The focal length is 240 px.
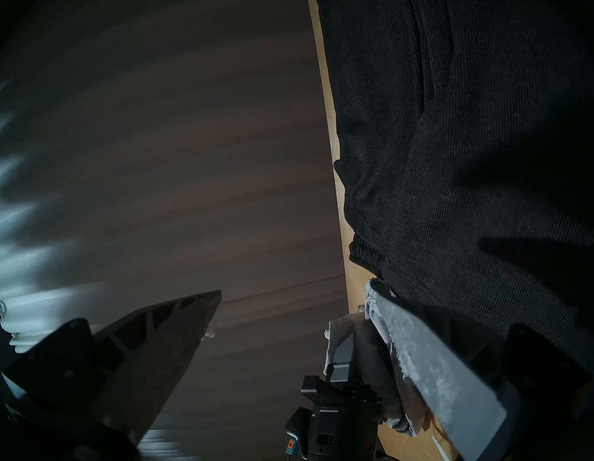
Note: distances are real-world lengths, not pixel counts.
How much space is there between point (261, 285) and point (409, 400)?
90.9cm

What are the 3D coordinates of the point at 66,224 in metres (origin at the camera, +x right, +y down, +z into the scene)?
(-0.989, -0.024, 0.855)

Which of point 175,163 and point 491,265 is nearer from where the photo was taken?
point 491,265

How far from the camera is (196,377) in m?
1.235

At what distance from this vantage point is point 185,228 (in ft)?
3.137

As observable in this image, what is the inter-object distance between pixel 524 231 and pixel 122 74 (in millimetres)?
1092

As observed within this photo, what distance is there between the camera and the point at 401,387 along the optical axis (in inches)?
10.56

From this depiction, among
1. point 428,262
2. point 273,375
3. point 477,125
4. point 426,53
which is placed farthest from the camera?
point 273,375

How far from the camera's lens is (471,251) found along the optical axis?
5.31 inches

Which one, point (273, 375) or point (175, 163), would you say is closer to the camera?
point (175, 163)

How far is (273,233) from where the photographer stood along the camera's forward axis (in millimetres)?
1031

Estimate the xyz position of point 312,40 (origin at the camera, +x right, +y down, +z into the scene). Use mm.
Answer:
(55, -686, 775)

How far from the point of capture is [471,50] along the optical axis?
0.285 feet

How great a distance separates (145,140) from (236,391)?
139.6cm

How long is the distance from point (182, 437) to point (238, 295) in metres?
1.333

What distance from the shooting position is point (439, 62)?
0.121 metres

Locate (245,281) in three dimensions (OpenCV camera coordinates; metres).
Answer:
(-0.238, 0.235, 1.088)

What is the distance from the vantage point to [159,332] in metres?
0.071

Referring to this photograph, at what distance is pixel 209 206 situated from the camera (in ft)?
3.087

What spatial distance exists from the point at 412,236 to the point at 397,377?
20.9cm

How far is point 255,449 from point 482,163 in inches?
91.00

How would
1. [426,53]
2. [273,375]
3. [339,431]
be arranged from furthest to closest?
[273,375]
[339,431]
[426,53]

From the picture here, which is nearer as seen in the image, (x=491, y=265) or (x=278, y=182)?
(x=491, y=265)
